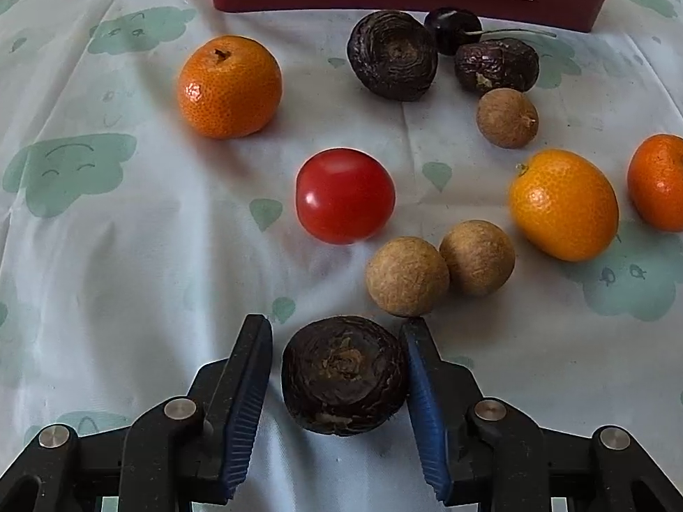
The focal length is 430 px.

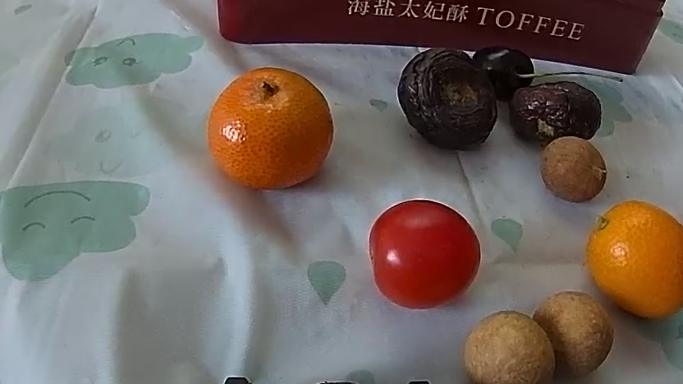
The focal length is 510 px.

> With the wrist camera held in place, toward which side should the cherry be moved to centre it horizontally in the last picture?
left
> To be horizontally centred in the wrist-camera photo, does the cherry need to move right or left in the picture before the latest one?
left
